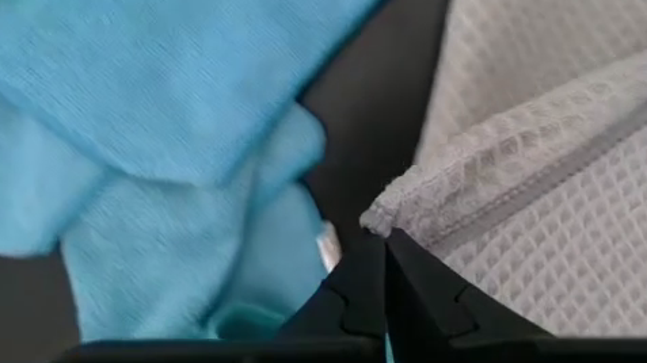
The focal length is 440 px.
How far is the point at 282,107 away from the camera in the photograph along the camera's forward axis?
0.18 meters

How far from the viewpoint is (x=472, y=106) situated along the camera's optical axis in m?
0.17

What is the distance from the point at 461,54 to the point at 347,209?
0.08 metres

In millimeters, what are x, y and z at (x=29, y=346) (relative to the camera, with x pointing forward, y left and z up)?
(229, 149, -84)

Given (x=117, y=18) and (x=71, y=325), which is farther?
(x=71, y=325)

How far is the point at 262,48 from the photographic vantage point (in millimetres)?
175

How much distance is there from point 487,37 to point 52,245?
20.7 cm

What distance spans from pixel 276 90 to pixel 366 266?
11.3cm

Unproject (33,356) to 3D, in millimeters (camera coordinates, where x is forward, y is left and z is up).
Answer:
(229, 147, -89)

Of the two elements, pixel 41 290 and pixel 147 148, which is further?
pixel 41 290

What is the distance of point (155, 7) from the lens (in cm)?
17.1

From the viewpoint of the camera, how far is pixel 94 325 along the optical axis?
20.2 centimetres

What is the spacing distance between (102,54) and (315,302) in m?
0.15

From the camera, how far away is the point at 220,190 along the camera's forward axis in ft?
0.60

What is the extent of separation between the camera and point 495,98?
0.567 ft

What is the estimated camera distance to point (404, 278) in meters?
0.08

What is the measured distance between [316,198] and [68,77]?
4.37 inches

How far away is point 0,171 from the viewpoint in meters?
0.19

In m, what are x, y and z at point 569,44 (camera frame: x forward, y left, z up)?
(0.175, -0.101, 0.057)

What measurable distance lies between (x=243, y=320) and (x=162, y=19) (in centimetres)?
13.3

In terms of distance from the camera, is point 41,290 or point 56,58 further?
point 41,290
